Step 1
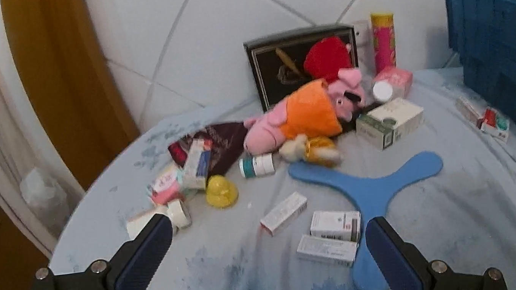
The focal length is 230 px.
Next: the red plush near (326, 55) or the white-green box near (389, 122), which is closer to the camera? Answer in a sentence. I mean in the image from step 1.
Looking at the red plush near (326, 55) and the white-green box near (389, 122), what sits nearer the lens is the white-green box.

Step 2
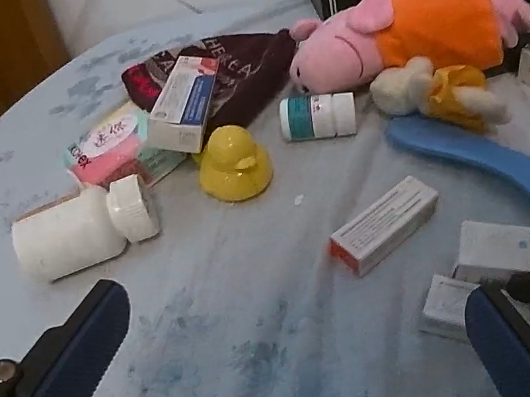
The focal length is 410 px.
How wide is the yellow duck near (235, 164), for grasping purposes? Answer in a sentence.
The width of the yellow duck near (235, 164) is 5.1 cm.

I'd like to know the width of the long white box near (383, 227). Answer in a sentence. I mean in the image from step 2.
The span of the long white box near (383, 227) from edge to edge is 2.9 cm.

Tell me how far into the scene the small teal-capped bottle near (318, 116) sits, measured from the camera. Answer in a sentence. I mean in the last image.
Relative to the camera, the small teal-capped bottle near (318, 116) sits at a depth of 30.6 cm.

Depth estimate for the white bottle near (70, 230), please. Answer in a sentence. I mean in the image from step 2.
Measured from the camera, the white bottle near (70, 230) is 23.4 cm away.

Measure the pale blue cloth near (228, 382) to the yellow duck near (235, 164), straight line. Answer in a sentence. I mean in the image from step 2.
The distance from the pale blue cloth near (228, 382) to the yellow duck near (235, 164) is 13.8 cm.

